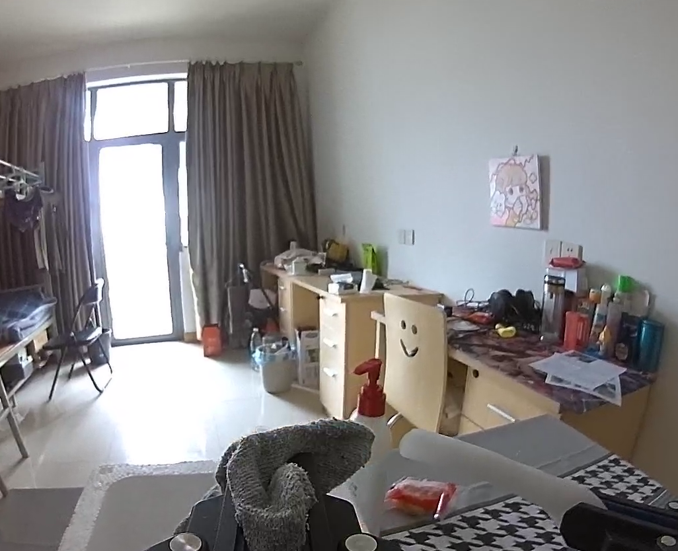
(1) Seen from the camera, which is farther off, point (x=396, y=120) or point (x=372, y=185)?
Solution: point (x=372, y=185)
(2) I'd like the distance from the camera to point (x=12, y=141). I need it in metres. Just the number.
Solution: 2.74
(3) Report the depth value at point (x=465, y=197). I need it in metres. Just the number.
Solution: 1.90
